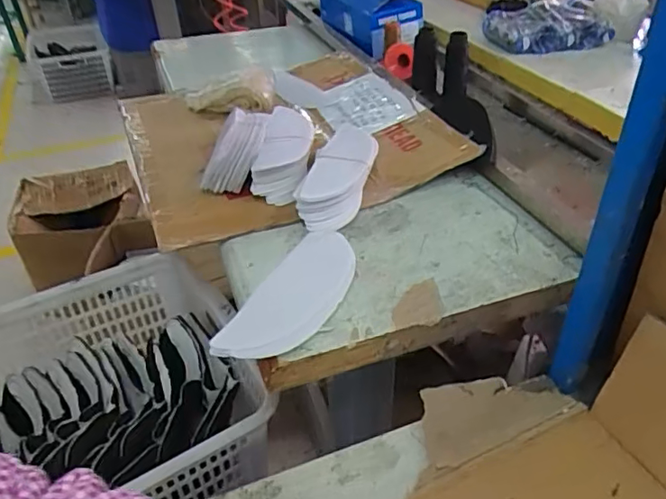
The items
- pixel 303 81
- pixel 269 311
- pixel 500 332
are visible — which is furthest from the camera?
pixel 500 332

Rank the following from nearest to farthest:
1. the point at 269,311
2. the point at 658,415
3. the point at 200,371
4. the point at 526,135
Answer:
the point at 658,415 → the point at 269,311 → the point at 200,371 → the point at 526,135

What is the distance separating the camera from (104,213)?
1.649 meters

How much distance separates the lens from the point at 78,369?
84.1 centimetres

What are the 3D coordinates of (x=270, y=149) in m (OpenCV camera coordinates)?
(-0.090, -0.146, 0.820)

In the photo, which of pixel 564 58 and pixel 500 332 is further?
pixel 500 332

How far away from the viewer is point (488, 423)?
53.8cm

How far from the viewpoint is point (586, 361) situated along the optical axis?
561 millimetres

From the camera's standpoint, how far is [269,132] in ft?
2.832

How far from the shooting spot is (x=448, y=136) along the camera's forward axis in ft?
2.861

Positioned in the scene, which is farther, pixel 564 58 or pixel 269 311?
pixel 564 58

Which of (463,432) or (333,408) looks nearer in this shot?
(463,432)

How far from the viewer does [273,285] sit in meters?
0.657

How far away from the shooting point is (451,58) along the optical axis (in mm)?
1096

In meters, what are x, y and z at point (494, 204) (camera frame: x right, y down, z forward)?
(0.228, -0.063, 0.780)

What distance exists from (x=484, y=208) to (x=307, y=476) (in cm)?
43.9

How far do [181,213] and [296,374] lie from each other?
0.326 m

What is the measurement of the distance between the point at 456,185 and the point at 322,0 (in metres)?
0.910

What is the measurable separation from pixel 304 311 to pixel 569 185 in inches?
17.66

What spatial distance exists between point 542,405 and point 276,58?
3.591 feet

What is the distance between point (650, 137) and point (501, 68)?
69.1 centimetres

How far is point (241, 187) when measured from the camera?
80.8 cm

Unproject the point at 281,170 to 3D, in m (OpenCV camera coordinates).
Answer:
(-0.071, -0.110, 0.781)
